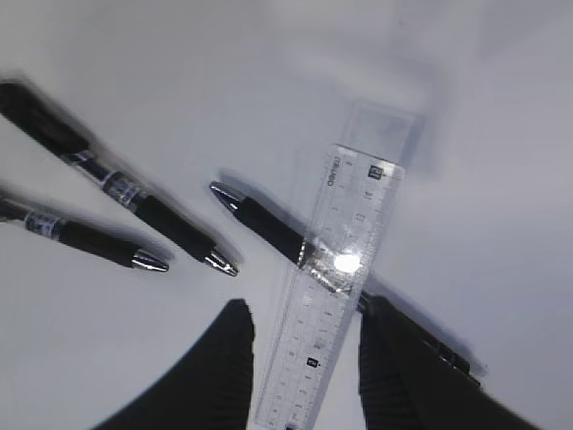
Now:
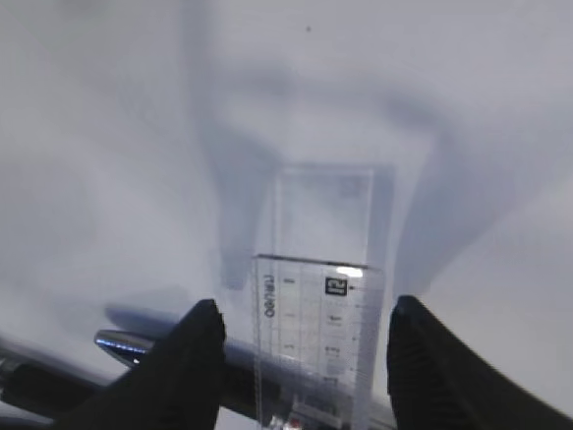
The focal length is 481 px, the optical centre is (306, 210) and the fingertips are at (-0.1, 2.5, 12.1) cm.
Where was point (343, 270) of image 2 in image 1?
[382, 163]
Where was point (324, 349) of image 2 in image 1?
[356, 215]
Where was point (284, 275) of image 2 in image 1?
[347, 159]
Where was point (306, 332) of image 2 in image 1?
[348, 200]
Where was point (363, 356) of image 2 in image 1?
[377, 224]
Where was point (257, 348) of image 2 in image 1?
[314, 208]
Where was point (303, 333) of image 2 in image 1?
[346, 200]
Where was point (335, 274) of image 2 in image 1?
[377, 164]
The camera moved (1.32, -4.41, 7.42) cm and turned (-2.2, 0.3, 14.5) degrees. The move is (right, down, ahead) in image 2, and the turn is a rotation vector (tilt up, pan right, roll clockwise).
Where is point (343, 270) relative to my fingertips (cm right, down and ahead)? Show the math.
Same point in image 1: (382, 163)
Lens distortion: small
With the camera's turn undone = (382, 163) rotated by (2.2, -0.3, -14.5) degrees = (363, 127)
Parallax in y = 127 - 270 = -143 px
Pixels from centre = 127 - 210 = -83 px
Depth = (focal length × move down - pixels from centre × move ahead) / parallax = (481 × (-4.41) - (-83) × 7.42) / (-143) = (-2121.21 - (-615.86)) / (-143) = -1505.35 / (-143) = 10.5 cm
Right of the camera = (x - centre x) × depth / focal length = (343 - 306) × 10.5 / 481 = 0.8 cm
Down from the camera = (y - centre y) × depth / focal length = (270 - 210) × 10.5 / 481 = 1.3 cm
Offset = (right, down, depth) - fingertips = (0.8, 1.3, 10.5) - (-0.1, 2.5, 12.1) = (0.9, -1.2, -1.6) cm
Would closing now pinch that exact spot? no
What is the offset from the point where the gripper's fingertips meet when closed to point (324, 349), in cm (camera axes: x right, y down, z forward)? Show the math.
Same point in image 1: (356, 215)
Lens distortion: small
With the camera's turn undone = (356, 215) rotated by (2.2, -0.3, -14.5) degrees = (351, 184)
Parallax in y = 184 - 349 = -165 px
Pixels from centre = 184 - 210 = -26 px
Depth = (focal length × move down - pixels from centre × move ahead) / parallax = (481 × (-4.41) - (-26) × 7.42) / (-165) = (-2121.21 - (-192.92)) / (-165) = -1928.29 / (-165) = 11.7 cm
Right of the camera = (x - centre x) × depth / focal length = (324 - 306) × 11.7 / 481 = 0.4 cm
Down from the camera = (y - centre y) × depth / focal length = (349 - 210) × 11.7 / 481 = 3.4 cm
Offset = (right, down, depth) - fingertips = (0.4, 3.4, 11.7) - (-0.1, 2.5, 12.1) = (0.5, 0.9, -0.4) cm
Would closing now pinch that exact spot? yes
